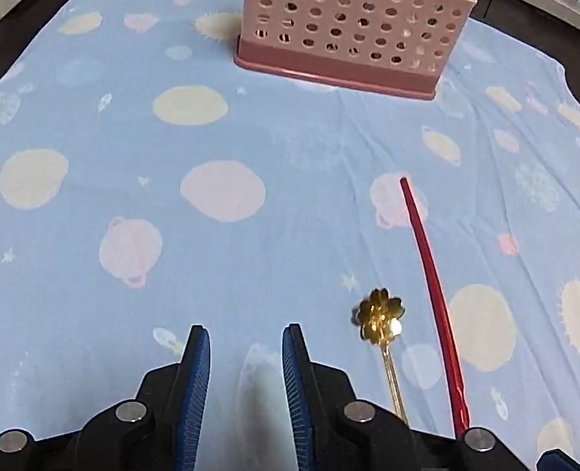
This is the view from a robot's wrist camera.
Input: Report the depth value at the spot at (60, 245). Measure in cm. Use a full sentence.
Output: Measured from the camera, the spot at (60, 245) is 18.9 centimeters away.
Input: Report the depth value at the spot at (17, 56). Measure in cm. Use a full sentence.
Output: Measured from the camera, the spot at (17, 56) is 34.8 centimeters away.
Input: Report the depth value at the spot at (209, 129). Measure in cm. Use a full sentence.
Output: Measured from the camera, the spot at (209, 129) is 25.8 centimeters away.
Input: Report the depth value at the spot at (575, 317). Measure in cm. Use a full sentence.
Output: Measured from the camera, the spot at (575, 317) is 22.9 centimeters away.
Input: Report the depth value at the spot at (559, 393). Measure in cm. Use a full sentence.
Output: Measured from the camera, the spot at (559, 393) is 19.3 centimeters away.
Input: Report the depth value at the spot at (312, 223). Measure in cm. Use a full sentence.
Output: Measured from the camera, the spot at (312, 223) is 22.8 centimeters away.
